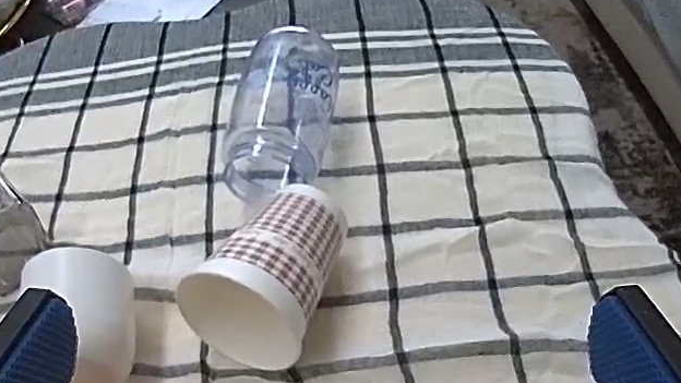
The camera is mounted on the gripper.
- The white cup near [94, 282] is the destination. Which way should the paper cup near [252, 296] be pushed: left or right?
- left
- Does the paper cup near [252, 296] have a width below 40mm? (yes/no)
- no
